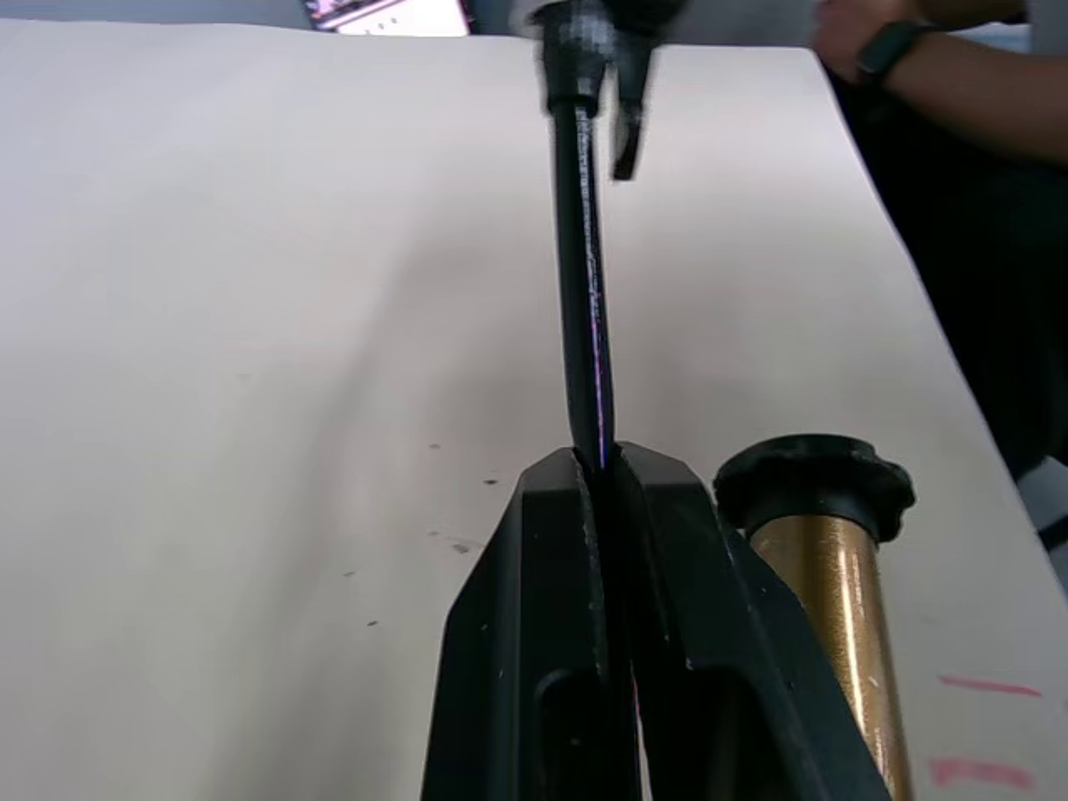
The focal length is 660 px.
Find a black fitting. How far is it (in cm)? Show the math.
Pixel: (803, 474)
Opposite edges: (715, 481), (911, 491)
Size in the image = √((911 - 715)² + (491 - 481)²) = 196 px
Real size ≈ 3.8 cm
Depth = focal length × real size / size in the image = 660 × 3.8 / 196 = 12.8 cm
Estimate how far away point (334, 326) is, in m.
0.25
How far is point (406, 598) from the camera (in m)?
0.17
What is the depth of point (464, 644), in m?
0.06
